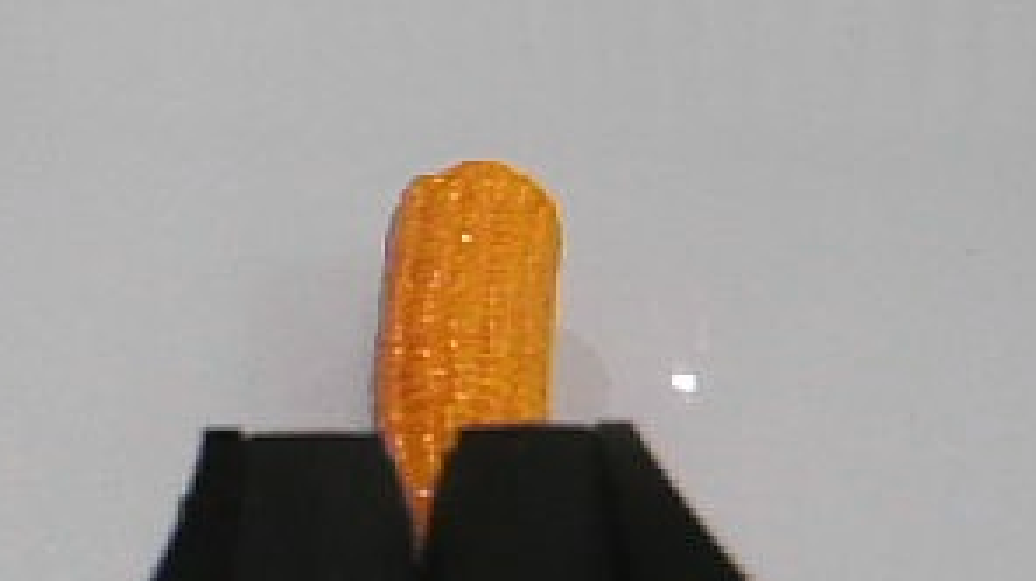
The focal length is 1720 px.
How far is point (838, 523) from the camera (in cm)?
38.9
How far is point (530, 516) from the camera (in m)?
0.108
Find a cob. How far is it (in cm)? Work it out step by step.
Location: (467, 309)
Edge pixels: (376, 345), (554, 355)
Size in the image = sqrt((554 - 376)^2 + (355 - 345)^2) = 178 px
Physical size: about 4.1 cm
Depth = focal length * physical size / size in the image = 1720 * 4.1 / 178 = 39.6 cm
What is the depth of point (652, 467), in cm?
11.2
